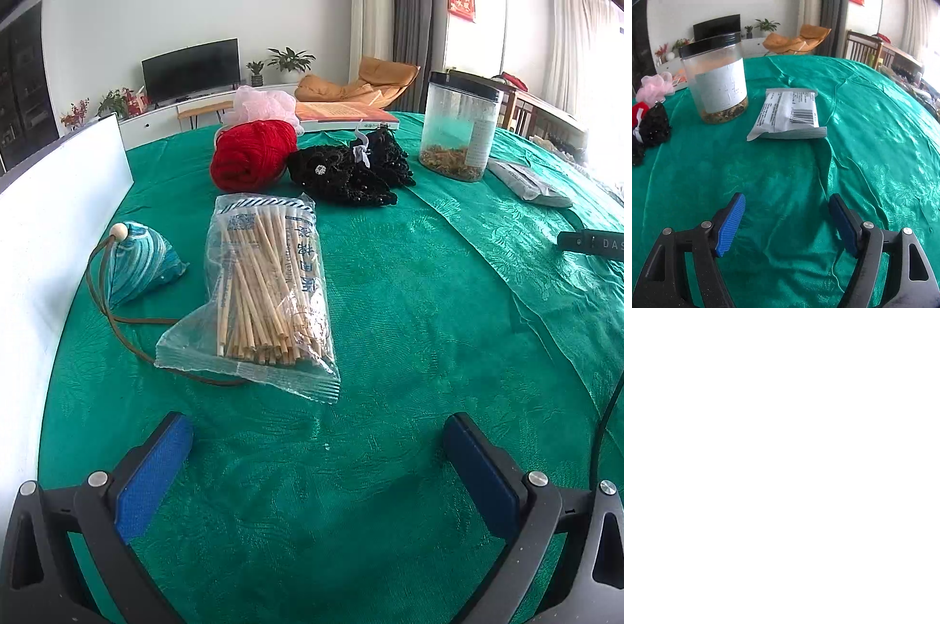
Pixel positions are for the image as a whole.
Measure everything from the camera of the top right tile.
Question: what is distance of point (834, 268) to the camera
Measure in cm. Tell me briefly.
Answer: It's roughly 8.1 cm from the lens.

Question: Given point (686, 123) and the green tablecloth seen at (788, 180), return the one closer to the camera. Tell me briefly.
Answer: The closer one is the green tablecloth seen at (788, 180).

Question: Camera distance of the silver-white snack packet seen at (791, 114), in cm? Tell me briefly.
Answer: The camera is 16.3 cm from the silver-white snack packet seen at (791, 114).

